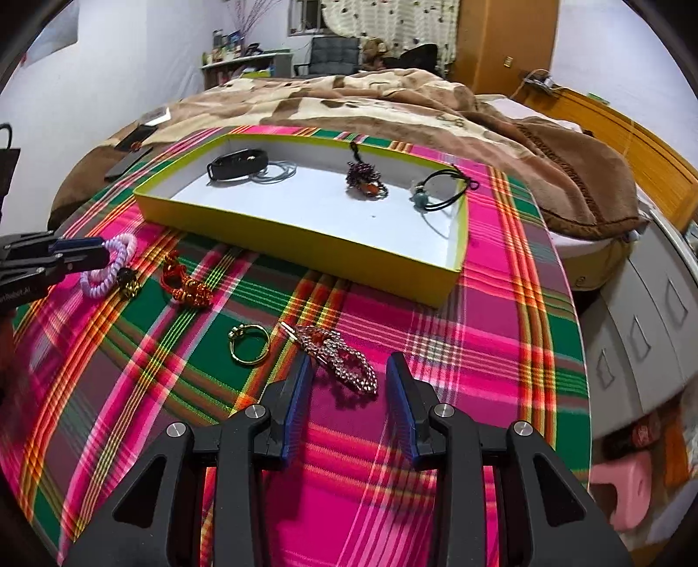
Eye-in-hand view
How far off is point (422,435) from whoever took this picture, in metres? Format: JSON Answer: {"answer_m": 0.070}
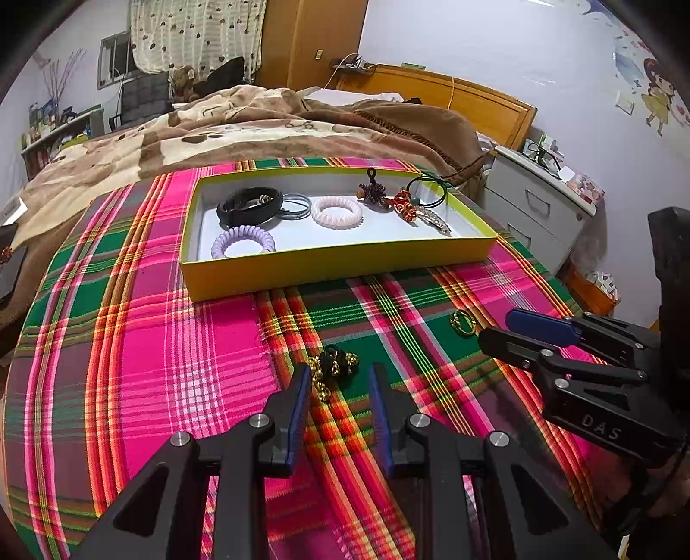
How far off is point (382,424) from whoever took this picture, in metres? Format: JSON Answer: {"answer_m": 0.081}
